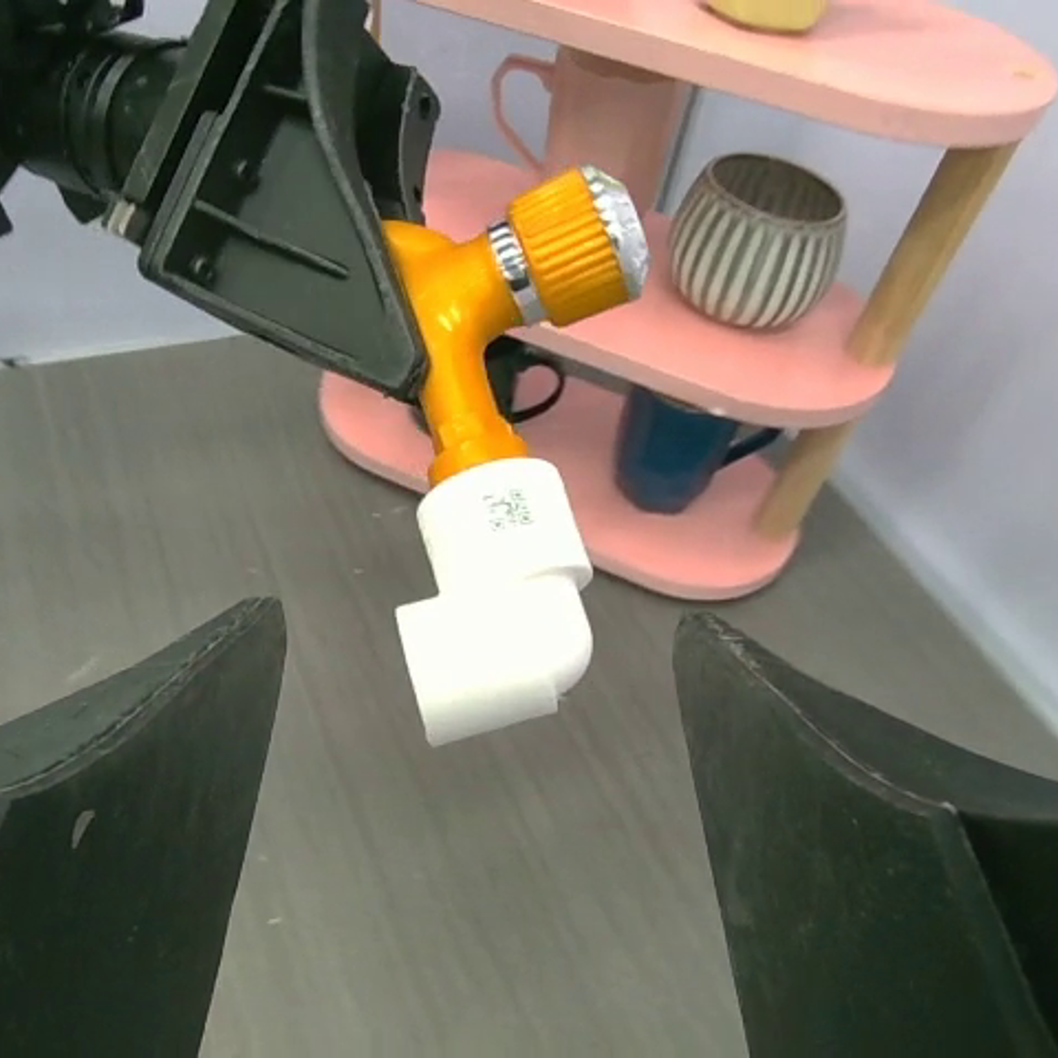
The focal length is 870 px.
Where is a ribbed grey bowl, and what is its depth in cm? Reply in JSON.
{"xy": [759, 221], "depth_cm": 46.8}
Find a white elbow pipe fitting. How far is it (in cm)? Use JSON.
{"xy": [499, 644], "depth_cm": 19.8}
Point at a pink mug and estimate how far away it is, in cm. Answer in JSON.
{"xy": [616, 115], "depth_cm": 49.8}
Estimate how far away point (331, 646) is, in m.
0.563
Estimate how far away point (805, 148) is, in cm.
73.1
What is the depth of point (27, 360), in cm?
74.0
